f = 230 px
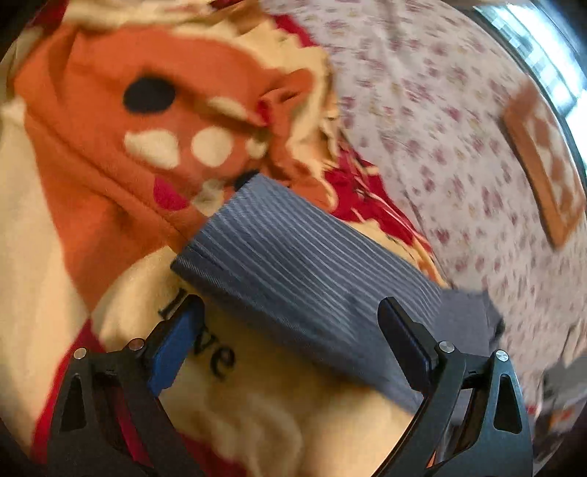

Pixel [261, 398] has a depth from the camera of 3.8 inches.
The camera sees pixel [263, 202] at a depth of 5.7 inches.
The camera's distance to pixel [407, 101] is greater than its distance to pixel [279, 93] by 5.4 inches.
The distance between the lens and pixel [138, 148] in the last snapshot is 3.5 inches.
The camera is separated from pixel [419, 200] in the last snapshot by 13.2 inches.
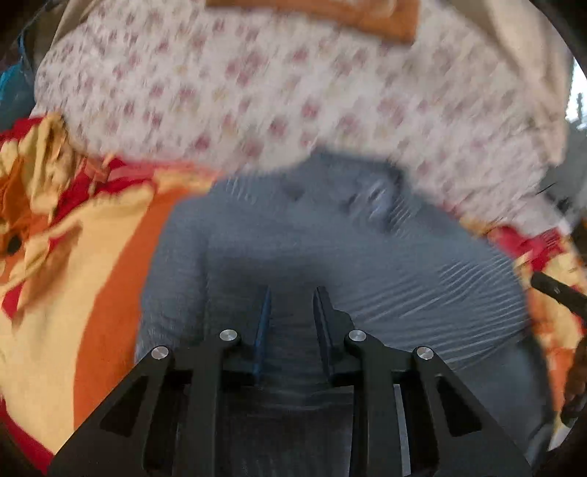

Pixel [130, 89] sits 10.0 inches from the camera.
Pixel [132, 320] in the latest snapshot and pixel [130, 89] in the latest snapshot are 15.2 inches apart.
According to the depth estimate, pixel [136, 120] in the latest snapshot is 10.6 inches from the camera.
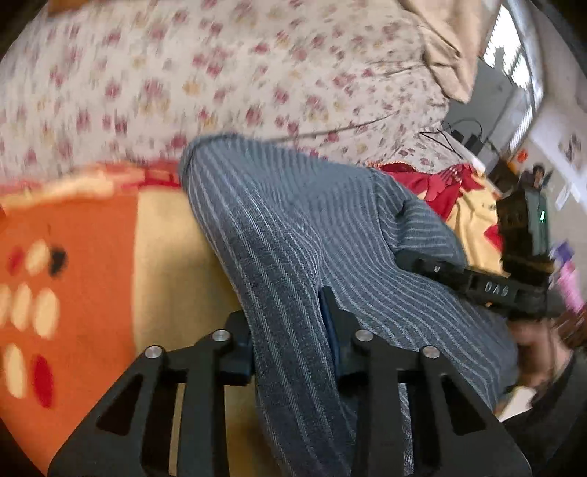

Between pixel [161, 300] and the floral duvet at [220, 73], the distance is 12.3 inches.
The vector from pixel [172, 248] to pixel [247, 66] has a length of 11.8 inches.
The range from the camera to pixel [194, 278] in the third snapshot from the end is 3.8 inches.
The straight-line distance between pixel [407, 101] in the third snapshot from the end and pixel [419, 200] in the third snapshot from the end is 7.1 inches.
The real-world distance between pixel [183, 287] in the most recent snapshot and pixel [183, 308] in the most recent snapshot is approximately 0.7 inches.
